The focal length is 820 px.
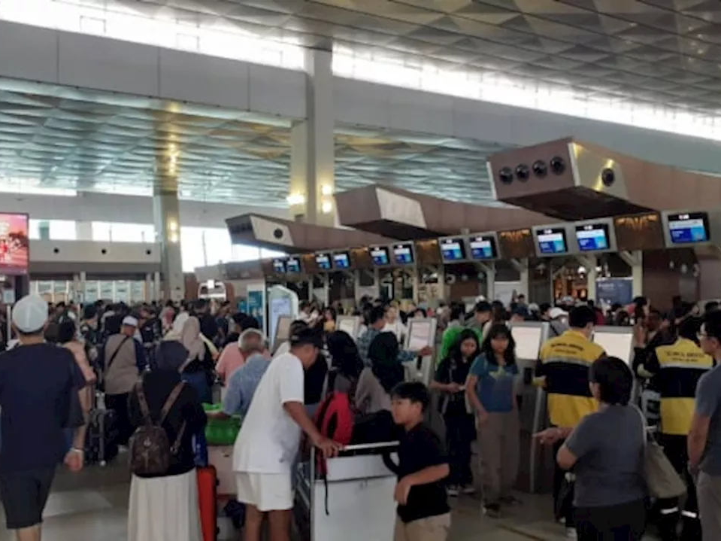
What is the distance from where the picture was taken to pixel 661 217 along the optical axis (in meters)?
12.3

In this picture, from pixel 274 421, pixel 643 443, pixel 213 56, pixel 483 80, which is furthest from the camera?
pixel 483 80

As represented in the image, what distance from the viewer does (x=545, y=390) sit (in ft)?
21.1

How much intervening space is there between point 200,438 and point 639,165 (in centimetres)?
899

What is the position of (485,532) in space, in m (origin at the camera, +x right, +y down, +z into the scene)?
(0.91, 1.91, 6.01)

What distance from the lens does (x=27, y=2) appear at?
16.1m

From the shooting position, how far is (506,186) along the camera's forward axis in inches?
487

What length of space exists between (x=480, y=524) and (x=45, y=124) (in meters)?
19.6

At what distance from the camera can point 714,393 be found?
13.0 feet

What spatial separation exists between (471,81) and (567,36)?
15.9 ft

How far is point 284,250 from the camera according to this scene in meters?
20.7

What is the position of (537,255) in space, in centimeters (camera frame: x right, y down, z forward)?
(307, -26, 1431)

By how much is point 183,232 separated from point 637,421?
39609 millimetres

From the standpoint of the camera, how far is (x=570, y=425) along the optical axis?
233 inches

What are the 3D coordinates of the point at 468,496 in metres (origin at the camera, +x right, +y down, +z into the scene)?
(0.93, 1.95, 7.10)

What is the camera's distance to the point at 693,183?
12795 millimetres

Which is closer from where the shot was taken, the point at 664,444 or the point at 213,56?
the point at 664,444

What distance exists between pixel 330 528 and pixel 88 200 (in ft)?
114

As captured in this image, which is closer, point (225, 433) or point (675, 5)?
point (225, 433)

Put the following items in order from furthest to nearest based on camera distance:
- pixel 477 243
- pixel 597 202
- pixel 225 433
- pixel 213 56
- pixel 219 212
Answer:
1. pixel 219 212
2. pixel 213 56
3. pixel 477 243
4. pixel 597 202
5. pixel 225 433

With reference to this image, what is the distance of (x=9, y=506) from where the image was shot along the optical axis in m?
4.13

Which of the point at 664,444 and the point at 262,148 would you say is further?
the point at 262,148

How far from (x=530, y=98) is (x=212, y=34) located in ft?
34.1
